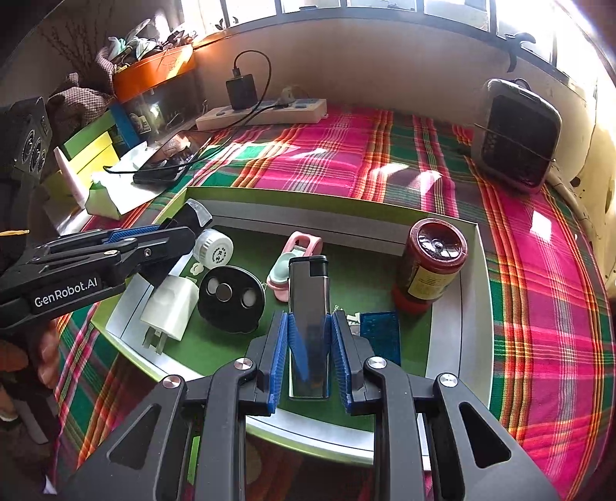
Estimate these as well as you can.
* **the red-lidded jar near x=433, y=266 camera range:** 3.7 inches.
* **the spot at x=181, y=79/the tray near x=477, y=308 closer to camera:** The tray near x=477, y=308.
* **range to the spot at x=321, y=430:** 4.0 inches.
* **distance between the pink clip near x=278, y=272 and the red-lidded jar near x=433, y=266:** 3.4 inches.
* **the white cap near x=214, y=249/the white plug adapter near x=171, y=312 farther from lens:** The white cap.
